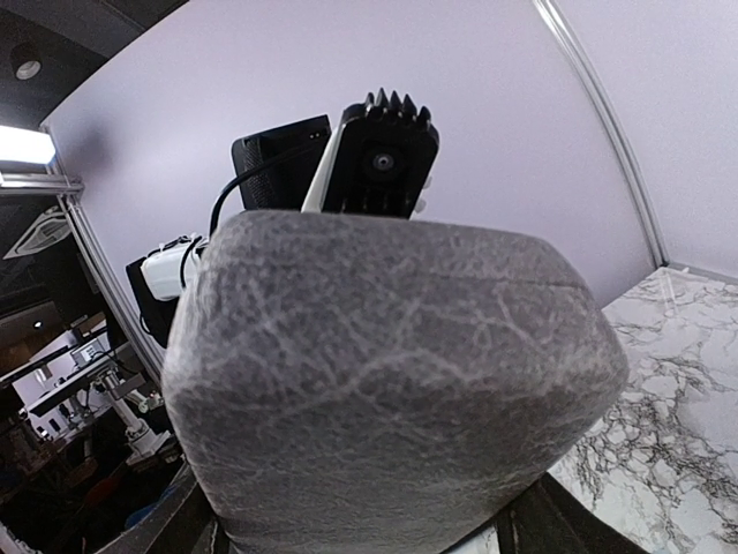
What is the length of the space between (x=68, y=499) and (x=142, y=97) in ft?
10.87

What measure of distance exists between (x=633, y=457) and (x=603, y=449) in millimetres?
43

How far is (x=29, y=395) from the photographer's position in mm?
2805

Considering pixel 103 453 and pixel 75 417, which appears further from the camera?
pixel 75 417

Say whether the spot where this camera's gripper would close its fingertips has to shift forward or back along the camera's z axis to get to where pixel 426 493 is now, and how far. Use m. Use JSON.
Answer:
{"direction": "back", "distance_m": 0.029}

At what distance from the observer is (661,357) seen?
1.459 ft

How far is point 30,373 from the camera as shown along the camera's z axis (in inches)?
115.91

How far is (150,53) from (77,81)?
2407 millimetres

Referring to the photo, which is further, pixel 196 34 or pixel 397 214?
pixel 196 34

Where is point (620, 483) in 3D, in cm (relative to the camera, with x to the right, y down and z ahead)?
(27.7, 22.1, 31.9)

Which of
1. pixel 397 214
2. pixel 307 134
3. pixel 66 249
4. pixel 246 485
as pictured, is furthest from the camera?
pixel 66 249

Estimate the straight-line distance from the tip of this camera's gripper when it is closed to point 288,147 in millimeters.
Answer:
185

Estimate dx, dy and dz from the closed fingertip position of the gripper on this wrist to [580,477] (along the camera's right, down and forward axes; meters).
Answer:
(0.249, 0.178, 0.270)

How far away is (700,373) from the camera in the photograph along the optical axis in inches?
14.45

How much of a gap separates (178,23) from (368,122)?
0.77 metres

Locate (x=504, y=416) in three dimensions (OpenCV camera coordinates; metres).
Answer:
(0.019, 0.019, 0.049)

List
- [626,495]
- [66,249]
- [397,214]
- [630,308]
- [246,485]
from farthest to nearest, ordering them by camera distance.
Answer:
1. [66,249]
2. [630,308]
3. [626,495]
4. [397,214]
5. [246,485]

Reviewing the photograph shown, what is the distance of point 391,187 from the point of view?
0.15 meters

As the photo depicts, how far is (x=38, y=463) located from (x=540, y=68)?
3.66 m

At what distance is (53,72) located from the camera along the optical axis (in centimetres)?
188.2

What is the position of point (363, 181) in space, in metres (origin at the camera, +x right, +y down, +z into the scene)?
(0.002, -0.035, 0.147)

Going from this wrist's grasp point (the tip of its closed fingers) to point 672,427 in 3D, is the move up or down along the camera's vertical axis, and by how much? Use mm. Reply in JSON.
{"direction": "down", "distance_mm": 122}

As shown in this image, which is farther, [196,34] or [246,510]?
[196,34]

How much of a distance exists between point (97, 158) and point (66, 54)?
2.22m

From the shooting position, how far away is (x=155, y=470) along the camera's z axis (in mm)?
1147

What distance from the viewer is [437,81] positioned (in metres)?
0.65

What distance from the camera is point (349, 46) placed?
0.64m
